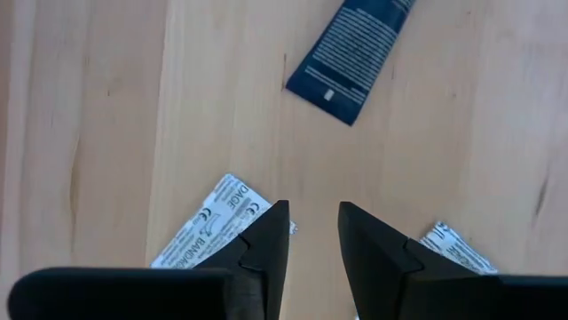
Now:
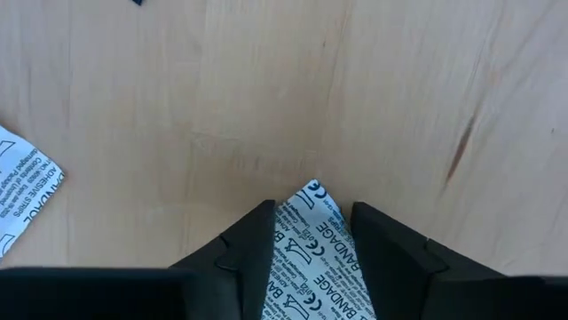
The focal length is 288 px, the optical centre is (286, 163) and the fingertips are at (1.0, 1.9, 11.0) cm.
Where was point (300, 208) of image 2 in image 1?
[434, 239]
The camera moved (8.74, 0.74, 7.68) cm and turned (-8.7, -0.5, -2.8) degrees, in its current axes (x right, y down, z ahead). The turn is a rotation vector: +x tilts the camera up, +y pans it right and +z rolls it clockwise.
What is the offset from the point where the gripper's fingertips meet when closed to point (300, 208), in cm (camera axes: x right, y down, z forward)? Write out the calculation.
Same point in image 1: (434, 239)
Lens distortion: small
Corrected for the turn = (434, 239) rotated by (8.7, 0.5, 2.8) degrees = (430, 201)
Disparity in x = 430 − 300 = 130 px
Pixels from centre = 430 − 286 = 144 px
Depth = (focal length × move right − pixels from centre × move ahead) ÷ disparity = (288 × 8.74 − 144 × 7.68) ÷ 130 = (2517.12 − 1105.92) ÷ 130 = 1411.2 ÷ 130 = 10.9 cm
Right of the camera = (x − centre x) × depth ÷ focal length = (300 − 286) × 10.9 ÷ 288 = 0.5 cm
Down from the camera = (y − centre y) × depth ÷ focal length = (208 − 163) × 10.9 ÷ 288 = 1.7 cm
From the fingertips = (right, down, depth) − fingertips = (0.5, 1.7, 10.9) − (1.0, 1.9, 11.0) = (-0.5, -0.2, -0.1) cm
Is that point where the fingertips would close? yes
